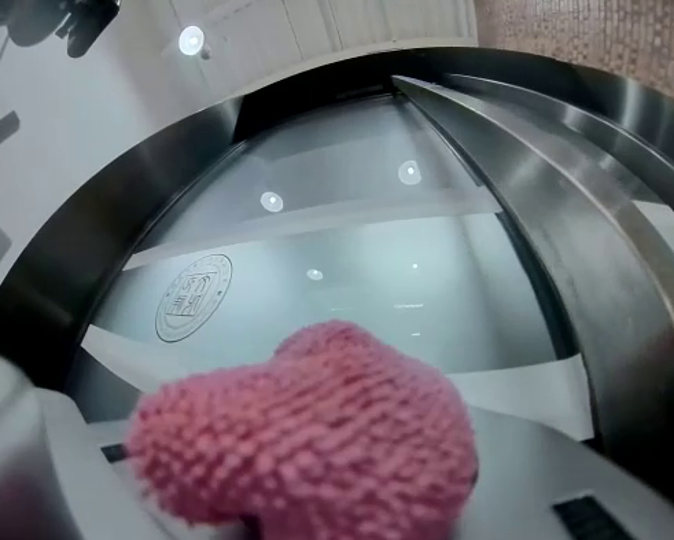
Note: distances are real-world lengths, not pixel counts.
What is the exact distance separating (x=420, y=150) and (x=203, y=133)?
883mm

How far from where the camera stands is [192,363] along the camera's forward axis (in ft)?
0.521

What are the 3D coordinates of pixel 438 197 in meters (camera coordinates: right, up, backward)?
(0.110, 0.081, -0.204)

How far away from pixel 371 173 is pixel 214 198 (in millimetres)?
348

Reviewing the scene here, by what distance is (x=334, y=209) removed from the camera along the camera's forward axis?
9.49 inches

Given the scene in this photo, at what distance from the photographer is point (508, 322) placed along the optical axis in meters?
0.113

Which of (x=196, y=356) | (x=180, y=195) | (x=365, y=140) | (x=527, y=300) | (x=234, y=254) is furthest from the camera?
(x=180, y=195)

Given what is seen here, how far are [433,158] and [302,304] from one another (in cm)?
27.3

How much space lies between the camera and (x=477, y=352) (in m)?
0.111

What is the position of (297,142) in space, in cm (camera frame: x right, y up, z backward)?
(-11.5, 35.5, -52.8)

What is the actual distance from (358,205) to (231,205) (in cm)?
25.5

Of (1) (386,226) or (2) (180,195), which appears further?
(2) (180,195)

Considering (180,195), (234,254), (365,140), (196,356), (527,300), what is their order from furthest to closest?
(180,195) → (365,140) → (234,254) → (196,356) → (527,300)

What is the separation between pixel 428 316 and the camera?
0.427ft

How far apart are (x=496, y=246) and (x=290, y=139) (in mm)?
638

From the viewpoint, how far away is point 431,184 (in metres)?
0.223

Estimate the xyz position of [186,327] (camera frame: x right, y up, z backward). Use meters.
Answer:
(-0.160, -0.059, -0.190)

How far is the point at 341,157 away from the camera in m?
0.354

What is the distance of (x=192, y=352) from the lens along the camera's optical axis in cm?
16.7

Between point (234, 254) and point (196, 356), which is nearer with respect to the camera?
point (196, 356)

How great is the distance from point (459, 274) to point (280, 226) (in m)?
0.205

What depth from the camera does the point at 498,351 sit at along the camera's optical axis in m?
0.107

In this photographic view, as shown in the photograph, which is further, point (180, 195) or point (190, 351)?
point (180, 195)
